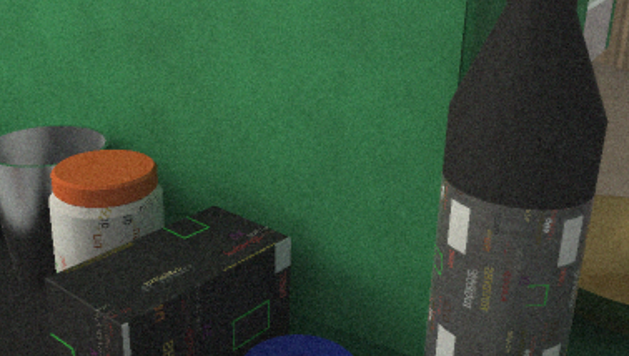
Seen from the camera, the bottle seen at column 516, row 193 lies at a depth of 332 mm.
The distance from the camera to the spot at pixel column 70, row 97 is 571 mm.
The estimated depth of the box seen at column 167, row 315 from the camera is 390 mm.
The real-world distance between the bottle seen at column 516, row 193 and the spot at pixel column 272, row 187 is approximately 201 mm.
From the lens, the spot at pixel column 272, row 187 is about 491 mm away.
The spot at pixel column 95, row 208 appears at a camera distance of 446 mm.
Of the two, the spot at pixel column 12, row 12 and the spot at pixel column 140, row 195, the farther is the spot at pixel column 12, row 12.
In camera coordinates, the spot at pixel column 270, row 34 has a depth of 451 mm.
